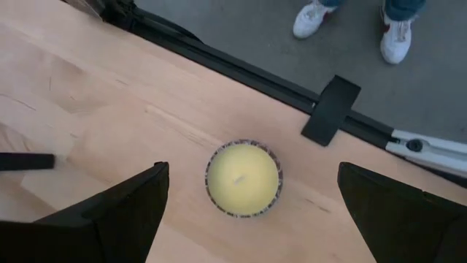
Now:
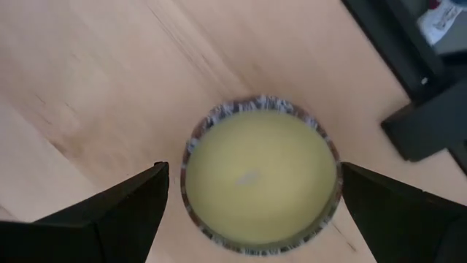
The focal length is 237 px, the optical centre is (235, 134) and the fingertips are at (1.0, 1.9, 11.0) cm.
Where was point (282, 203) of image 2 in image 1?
[256, 188]
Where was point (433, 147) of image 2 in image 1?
[331, 133]
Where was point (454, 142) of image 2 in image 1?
[340, 125]
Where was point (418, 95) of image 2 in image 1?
[313, 112]
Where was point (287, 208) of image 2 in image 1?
[259, 190]
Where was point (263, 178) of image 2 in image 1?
[243, 179]
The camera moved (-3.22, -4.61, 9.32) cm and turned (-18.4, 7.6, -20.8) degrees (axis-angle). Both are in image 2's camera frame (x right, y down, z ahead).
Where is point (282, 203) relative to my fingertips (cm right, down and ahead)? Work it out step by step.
Same point in image 1: (256, 188)
Lens distortion: small
Corrected for the turn = (256, 188) rotated by (18.4, -7.6, 20.8) degrees = (218, 111)
Parallax in y = 111 - 203 = -92 px
Pixels from centre = 111 - 134 = -23 px
Depth = (focal length × move down - pixels from centre × move ahead) / parallax = (237 × (-4.61) - (-23) × 9.32) / (-92) = (-1092.57 - (-214.36)) / (-92) = -878.21 / (-92) = 9.5 cm
Right of the camera = (x - centre x) × depth / focal length = (282 - 235) × 9.5 / 237 = 1.9 cm
Down from the camera = (y - centre y) × depth / focal length = (203 - 134) × 9.5 / 237 = 2.8 cm
Offset = (right, down, depth) - fingertips = (1.9, 2.8, 9.5) - (1.0, 1.9, 11.0) = (0.9, 0.9, -1.5) cm
If I closed now, would that point be between the fingertips? yes
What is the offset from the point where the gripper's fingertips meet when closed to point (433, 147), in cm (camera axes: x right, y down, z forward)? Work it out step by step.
Same point in image 1: (331, 133)
Lens distortion: small
Corrected for the turn = (331, 133) rotated by (18.4, -7.6, 20.8) degrees = (307, 87)
Parallax in x = 307 - 433 = -126 px
Pixels from centre = 307 - 235 = 72 px
Depth = (focal length × move right - pixels from centre × move ahead) / parallax = (237 × (-3.22) - 72 × 9.32) / (-126) = (-763.14 - 671.04) / (-126) = -1434.18 / (-126) = 11.4 cm
Right of the camera ≈ 9.7 cm
Down from the camera ≈ 0.7 cm
Offset = (right, down, depth) - fingertips = (9.7, 0.7, 11.4) - (1.0, 1.9, 11.0) = (8.7, -1.2, 0.4) cm
If I closed now, would that point be between the fingertips? no
